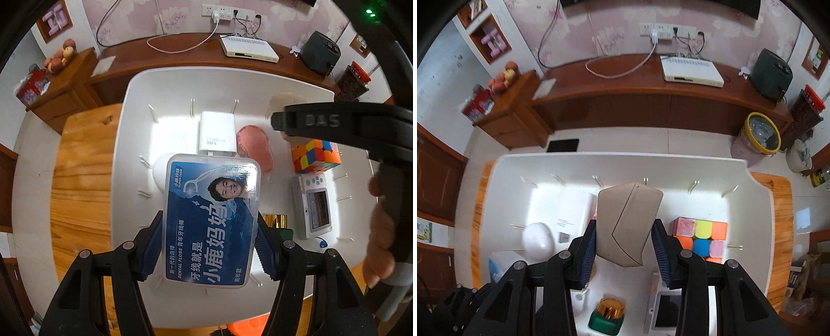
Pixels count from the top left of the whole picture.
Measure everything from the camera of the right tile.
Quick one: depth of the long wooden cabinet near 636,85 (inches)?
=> 26.1 inches
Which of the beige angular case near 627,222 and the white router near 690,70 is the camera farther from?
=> the white router
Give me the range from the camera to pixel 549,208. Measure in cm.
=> 21.3 centimetres
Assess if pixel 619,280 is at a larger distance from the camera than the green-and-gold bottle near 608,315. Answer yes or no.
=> yes
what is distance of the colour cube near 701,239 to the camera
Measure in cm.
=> 13.1 centimetres
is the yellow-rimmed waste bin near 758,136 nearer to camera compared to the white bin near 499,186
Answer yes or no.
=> no
